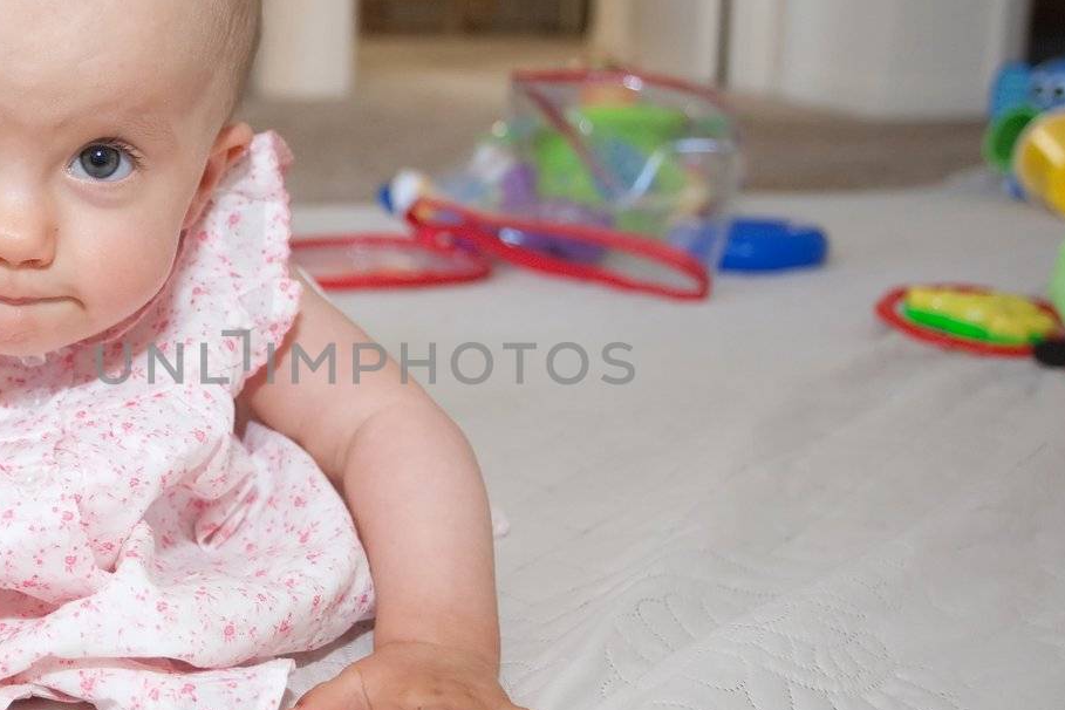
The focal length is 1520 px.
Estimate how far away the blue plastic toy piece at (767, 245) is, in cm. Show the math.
Opposite edges: (722, 247), (830, 247)
Physical size ≈ 10.3 cm
Size in the image = 830 - 722 = 108 px
Depth = focal length × physical size / size in the image = 1520 × 10.3 / 108 = 145.0 cm
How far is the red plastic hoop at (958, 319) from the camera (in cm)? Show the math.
Opposite edges: (876, 303), (1062, 332)
Physical size ≈ 14.3 cm
Size in the image = √((1062 - 876)² + (332 - 303)²) = 188 px
Depth = focal length × physical size / size in the image = 1520 × 14.3 / 188 = 115.6 cm
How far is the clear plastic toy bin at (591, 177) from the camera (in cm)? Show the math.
Opposite edges: (443, 183), (739, 181)
Physical size ≈ 30.4 cm
Size in the image = √((739 - 443)² + (183 - 181)²) = 296 px
Depth = focal length × physical size / size in the image = 1520 × 30.4 / 296 = 156.1 cm
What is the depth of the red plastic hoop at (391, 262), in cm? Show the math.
Opposite edges: (296, 263), (482, 257)
Physical size ≈ 17.1 cm
Size in the image = √((482 - 296)² + (263 - 257)²) = 186 px
Depth = focal length × physical size / size in the image = 1520 × 17.1 / 186 = 139.7 cm
